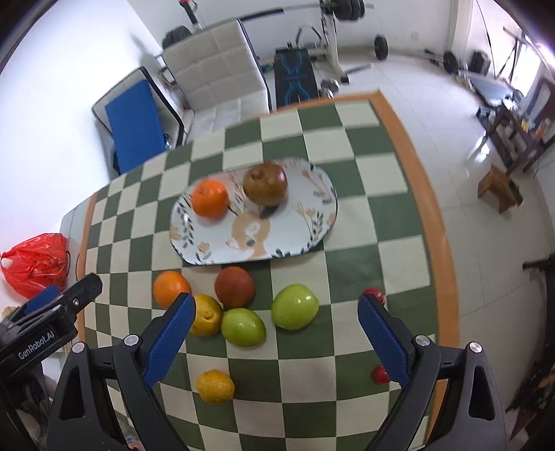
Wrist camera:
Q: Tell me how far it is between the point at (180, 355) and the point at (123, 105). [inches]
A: 42.4
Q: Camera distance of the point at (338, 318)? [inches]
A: 10.4
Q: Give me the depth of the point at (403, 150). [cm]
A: 30.6
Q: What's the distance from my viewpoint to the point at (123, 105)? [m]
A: 0.688
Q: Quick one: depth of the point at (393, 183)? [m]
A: 0.297
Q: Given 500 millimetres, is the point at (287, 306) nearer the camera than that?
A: yes
